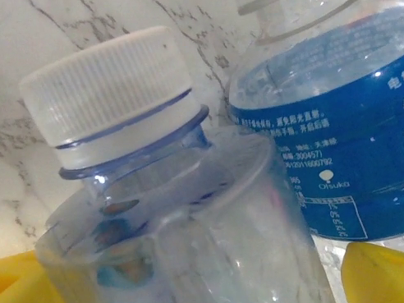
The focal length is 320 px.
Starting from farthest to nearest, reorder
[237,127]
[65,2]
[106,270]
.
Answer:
[237,127], [65,2], [106,270]

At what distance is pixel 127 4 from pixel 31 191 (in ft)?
0.191

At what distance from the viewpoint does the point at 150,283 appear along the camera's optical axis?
6.5cm

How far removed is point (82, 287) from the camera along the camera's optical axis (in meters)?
0.070

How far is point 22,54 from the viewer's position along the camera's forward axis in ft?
0.267

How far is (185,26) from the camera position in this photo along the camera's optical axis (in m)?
0.103

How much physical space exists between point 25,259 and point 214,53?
0.082 m

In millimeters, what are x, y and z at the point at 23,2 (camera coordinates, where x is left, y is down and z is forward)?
(44, -37, 81)

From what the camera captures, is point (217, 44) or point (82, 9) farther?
point (217, 44)

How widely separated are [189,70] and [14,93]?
1.99 inches

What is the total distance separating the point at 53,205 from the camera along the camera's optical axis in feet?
0.288

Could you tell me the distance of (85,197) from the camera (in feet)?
0.279

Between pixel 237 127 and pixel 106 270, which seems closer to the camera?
pixel 106 270

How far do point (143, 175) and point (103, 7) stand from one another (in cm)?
5.0

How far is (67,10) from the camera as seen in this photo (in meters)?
0.086

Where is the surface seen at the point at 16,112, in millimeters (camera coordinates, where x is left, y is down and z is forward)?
(47, -10, 82)

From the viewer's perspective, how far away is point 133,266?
0.064 m
